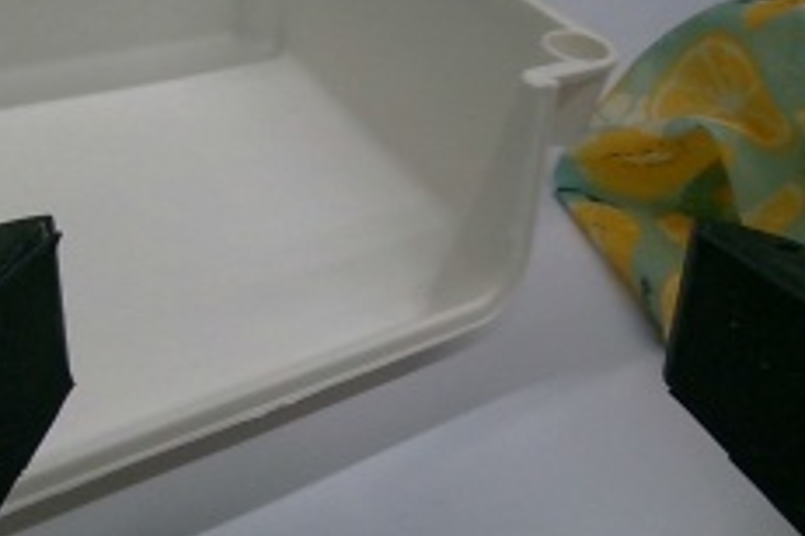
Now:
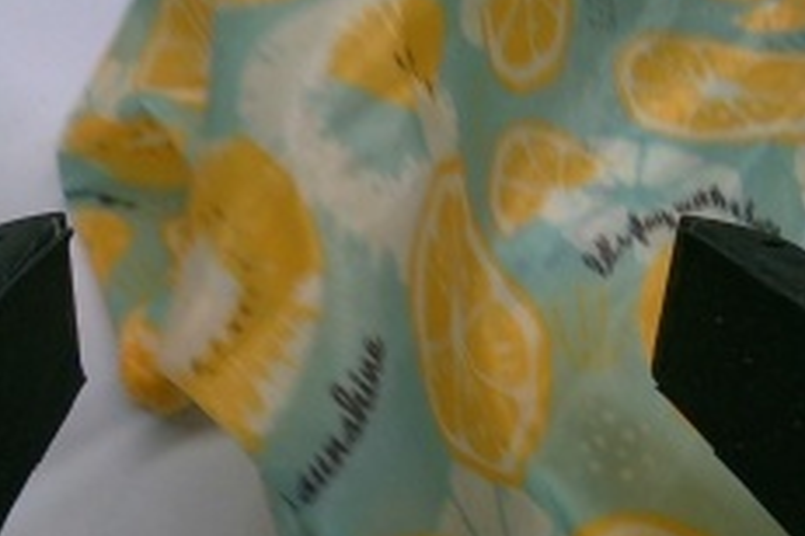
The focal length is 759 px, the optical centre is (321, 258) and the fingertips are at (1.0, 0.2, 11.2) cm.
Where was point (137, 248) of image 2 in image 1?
[647, 233]
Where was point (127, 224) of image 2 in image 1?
[628, 217]
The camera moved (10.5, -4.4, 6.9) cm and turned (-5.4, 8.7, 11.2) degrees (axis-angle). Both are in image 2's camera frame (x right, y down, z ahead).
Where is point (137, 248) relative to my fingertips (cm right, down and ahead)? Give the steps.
In image 1: (647, 233)
Lens distortion: small
Without the rotation = (647, 233) rotated by (5.4, -8.7, -11.2) degrees = (504, 115)
Parallax in x = 504 - 137 = 367 px
Pixels from centre = 504 - 321 = 183 px
Depth = (focal length * move right - pixels from centre * move ahead) / parallax = (759 * 10.5 - 183 * 6.9) / 367 = (7969.5 - 1262.7) / 367 = 6706.8 / 367 = 18.3 cm
Right of the camera = (x - centre x) * depth / focal length = (137 - 321) * 18.3 / 759 = -4.4 cm
Down from the camera = (y - centre y) * depth / focal length = (248 - 258) * 18.3 / 759 = -0.2 cm
Offset = (right, down, depth) - fingertips = (-4.4, -0.2, 18.3) - (1.0, 0.2, 11.2) = (-5.4, -0.4, 7.1) cm
Between the fingers? no
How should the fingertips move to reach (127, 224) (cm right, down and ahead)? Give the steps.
In image 1: (628, 217)
Lens distortion: small
Without the rotation = (628, 217) rotated by (5.4, -8.7, -11.2) degrees = (484, 102)
Parallax in x = 484 - 127 = 357 px
Pixels from centre = 484 - 321 = 163 px
Depth = (focal length * move right - pixels from centre * move ahead) / parallax = (759 * 10.5 - 163 * 6.9) / 357 = (7969.5 - 1124.7) / 357 = 6844.8 / 357 = 19.2 cm
Right of the camera = (x - centre x) * depth / focal length = (127 - 321) * 19.2 / 759 = -4.9 cm
Down from the camera = (y - centre y) * depth / focal length = (224 - 258) * 19.2 / 759 = -0.9 cm
Offset = (right, down, depth) - fingertips = (-4.9, -0.9, 19.2) - (1.0, 0.2, 11.2) = (-5.9, -1.1, 8.0) cm
Between the fingers? no
